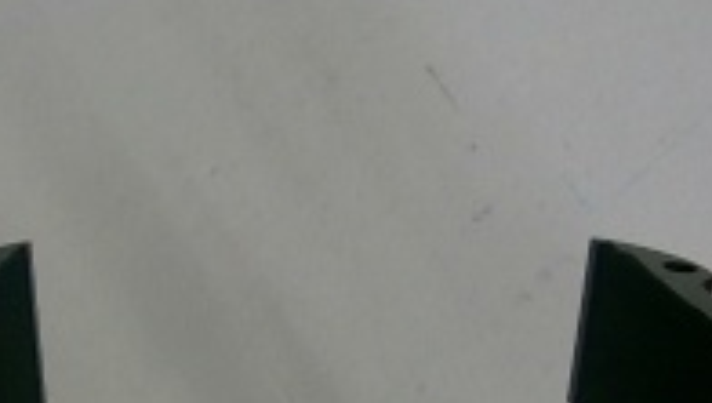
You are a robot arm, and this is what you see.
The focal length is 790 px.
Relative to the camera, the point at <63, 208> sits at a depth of 21 centimeters.
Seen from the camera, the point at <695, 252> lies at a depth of 26 centimeters.
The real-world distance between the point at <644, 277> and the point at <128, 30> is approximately 17 centimeters.
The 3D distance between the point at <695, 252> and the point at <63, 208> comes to 19 centimeters.
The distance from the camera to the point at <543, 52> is 26 centimeters.
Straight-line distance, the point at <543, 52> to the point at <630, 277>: 17 centimeters.
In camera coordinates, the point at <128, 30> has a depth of 22 centimeters.
